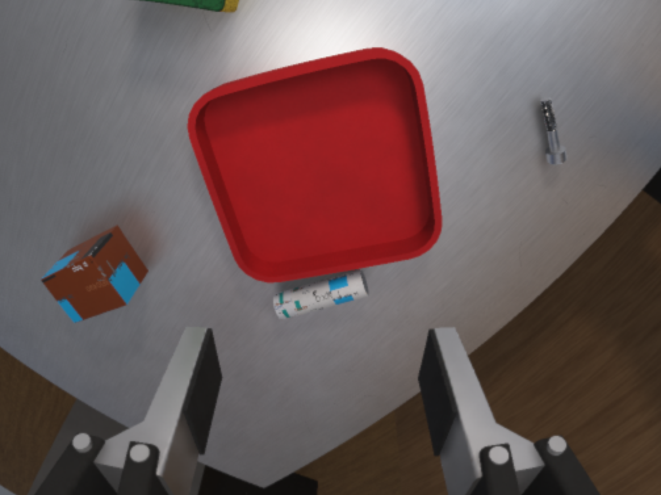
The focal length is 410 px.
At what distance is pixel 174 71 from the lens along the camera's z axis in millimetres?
233

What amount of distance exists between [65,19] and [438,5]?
0.25m

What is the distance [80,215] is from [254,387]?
229mm

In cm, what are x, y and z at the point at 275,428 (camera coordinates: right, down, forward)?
(-5.9, 20.2, 42.3)

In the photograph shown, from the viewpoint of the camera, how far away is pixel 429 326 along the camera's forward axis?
1.112ft

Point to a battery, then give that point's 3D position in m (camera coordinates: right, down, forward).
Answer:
(321,294), at (-0.007, 0.035, 0.299)

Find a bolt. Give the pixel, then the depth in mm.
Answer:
[551, 125], 237 mm

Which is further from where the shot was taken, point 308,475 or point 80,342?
point 308,475

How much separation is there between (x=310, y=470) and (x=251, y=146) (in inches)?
72.07

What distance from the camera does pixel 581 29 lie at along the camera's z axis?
21.1cm

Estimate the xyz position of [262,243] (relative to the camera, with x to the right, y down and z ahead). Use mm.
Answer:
(-50, -3, 295)

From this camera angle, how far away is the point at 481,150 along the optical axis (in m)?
0.26

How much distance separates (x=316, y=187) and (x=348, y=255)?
5.4 centimetres

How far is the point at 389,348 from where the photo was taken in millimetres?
353

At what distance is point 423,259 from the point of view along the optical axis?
0.998 feet

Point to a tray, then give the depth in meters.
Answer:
(321, 164), 0.264 meters

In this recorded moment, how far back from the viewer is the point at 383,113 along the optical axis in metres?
0.24

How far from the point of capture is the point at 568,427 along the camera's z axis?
0.49 metres

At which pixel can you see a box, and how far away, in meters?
(96, 276), 0.261 meters
